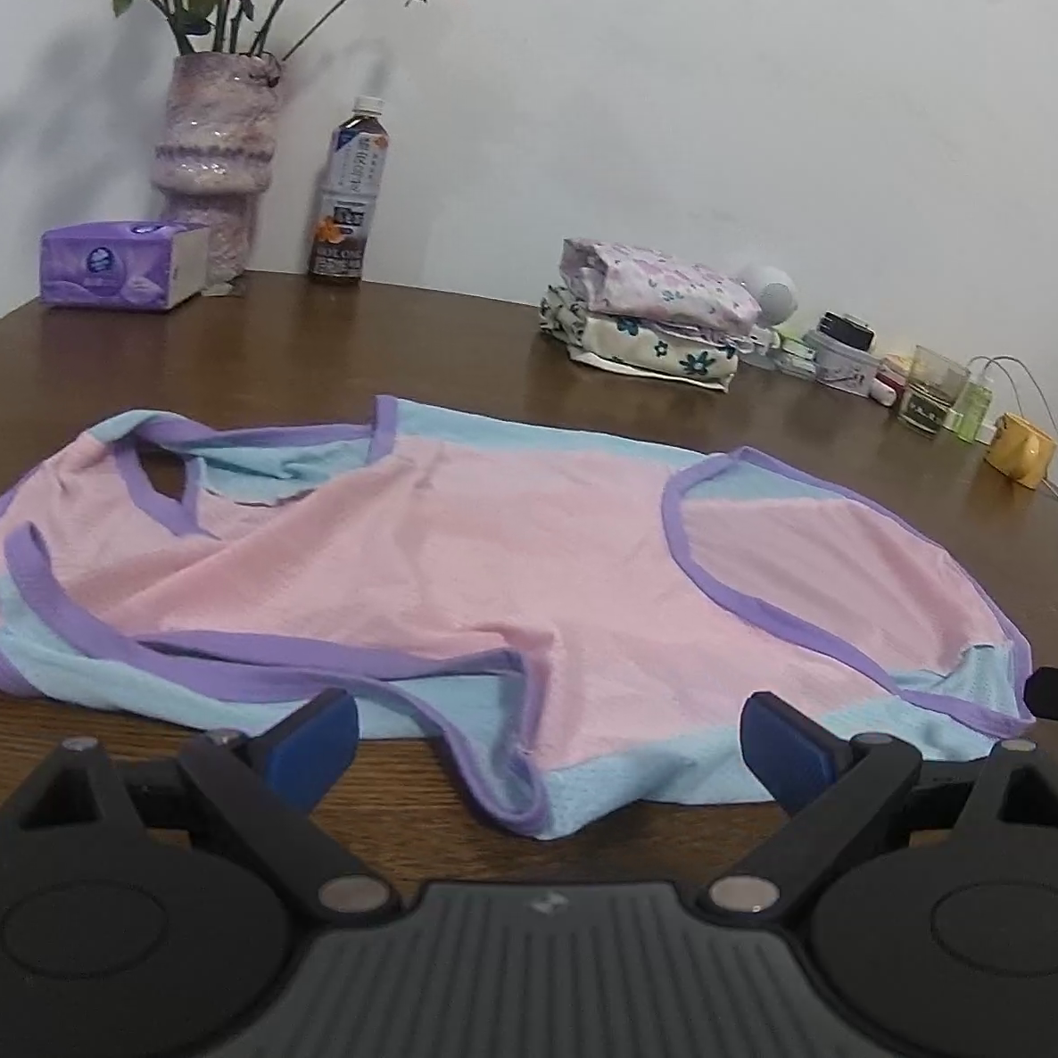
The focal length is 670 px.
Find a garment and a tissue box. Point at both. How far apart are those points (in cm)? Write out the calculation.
Garment: at (638, 347), depth ≈ 57.7 cm
Tissue box: at (112, 262), depth ≈ 42.1 cm
Difference across the image ≈ 44.1 cm
Depth difference = 57.7 - 42.1 = 15.6 cm
Distance = √(difference across the image² + depth difference²) = √(44.1² + 15.6²) = 46.8 cm
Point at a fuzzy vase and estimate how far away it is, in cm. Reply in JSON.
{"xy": [221, 109], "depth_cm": 47.1}
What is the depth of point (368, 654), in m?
0.21
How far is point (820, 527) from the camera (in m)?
0.40
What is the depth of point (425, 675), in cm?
20.9
